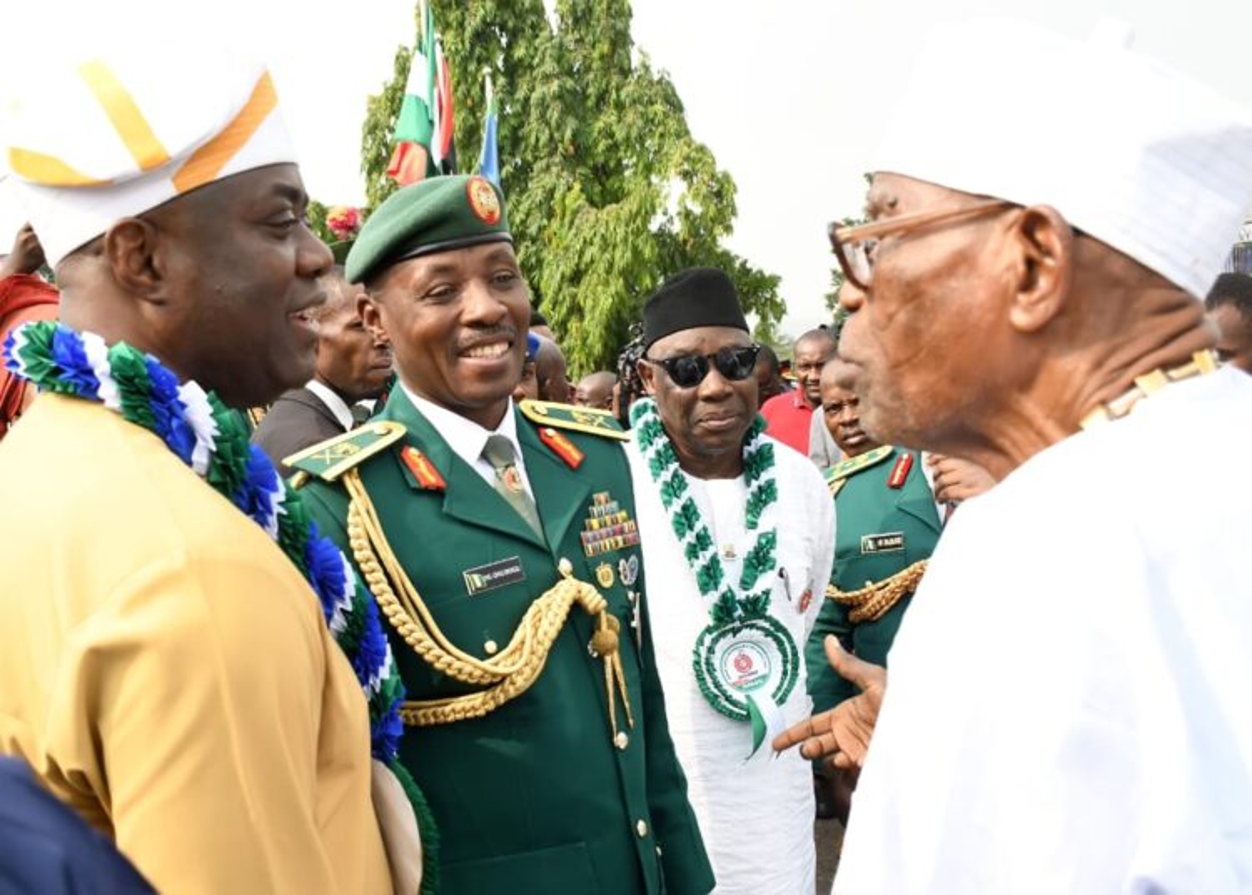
[INFO] distance between the green and white flower garland at (711, 578) and the gold chain at (458, 660): 2 feet
[INFO] camera range to the gold chain at (458, 660): 5 feet
[INFO] distance from camera to the green and white flower garland at (711, 578): 7 feet
[INFO] the circular badge with text at (745, 665) depth from viewpoint: 7 feet
